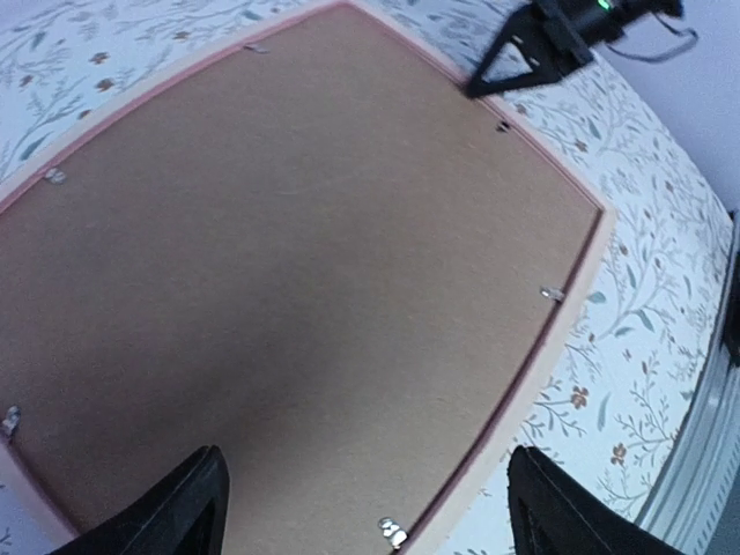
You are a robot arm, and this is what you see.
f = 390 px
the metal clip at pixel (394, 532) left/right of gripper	right
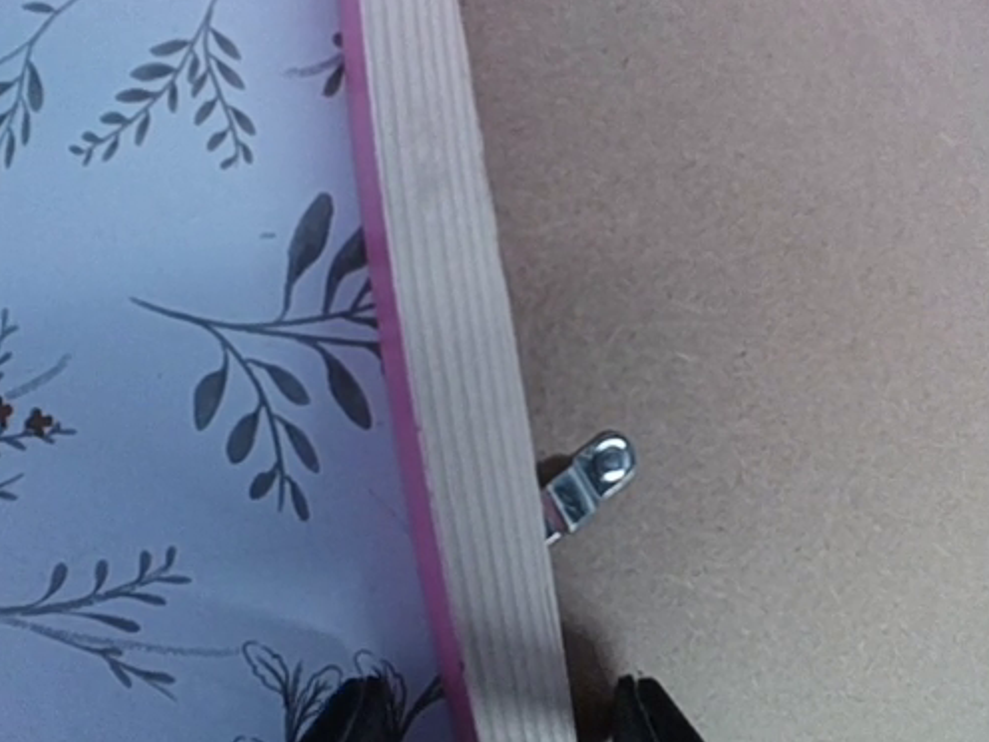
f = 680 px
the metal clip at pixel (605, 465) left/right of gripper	right
